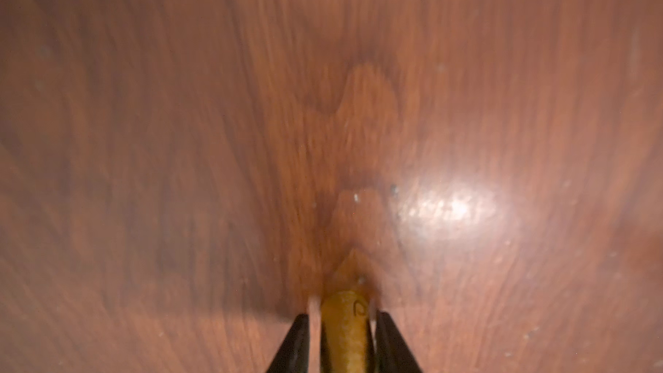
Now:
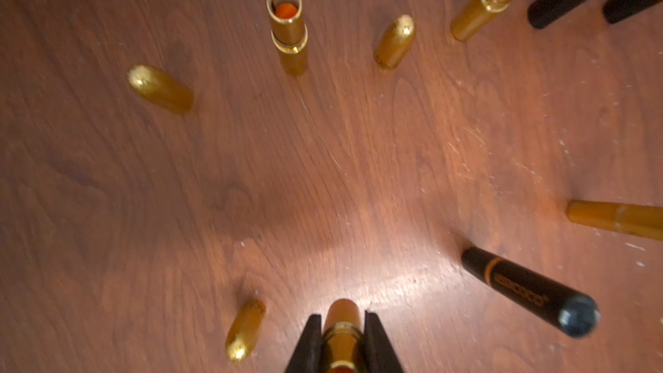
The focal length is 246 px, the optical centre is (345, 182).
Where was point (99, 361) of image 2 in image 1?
[80, 322]
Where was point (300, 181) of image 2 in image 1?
[525, 86]
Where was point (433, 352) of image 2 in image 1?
out of view
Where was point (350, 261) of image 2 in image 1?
[538, 268]
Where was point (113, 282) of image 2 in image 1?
[83, 212]
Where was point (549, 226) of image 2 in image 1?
out of view
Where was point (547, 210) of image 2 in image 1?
out of view
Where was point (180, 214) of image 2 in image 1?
[223, 100]
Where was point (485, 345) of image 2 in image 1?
out of view
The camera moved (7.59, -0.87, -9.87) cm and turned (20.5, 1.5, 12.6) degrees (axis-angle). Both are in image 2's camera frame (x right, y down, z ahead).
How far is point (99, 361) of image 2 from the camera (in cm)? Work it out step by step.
Same point in image 1: (80, 322)
Lens distortion: small, but non-square pixels can throw off triangulation
Depth ~ 16.7 cm
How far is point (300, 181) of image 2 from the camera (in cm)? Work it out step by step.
Same point in image 1: (525, 86)
Lens distortion: small
With the camera's turn undone = (525, 86) rotated by (-20.5, -1.5, -12.6) degrees = (486, 147)
Disparity in x = 486 - 300 = 186 px
Pixels from centre = 486 - 345 = 141 px
Depth = (focal length * move right - pixels from centre * move ahead) / disparity = (246 * 7.59 - 141 * (-9.87)) / 186 = (1867.14 - (-1391.67)) / 186 = 3258.81 / 186 = 17.5 cm
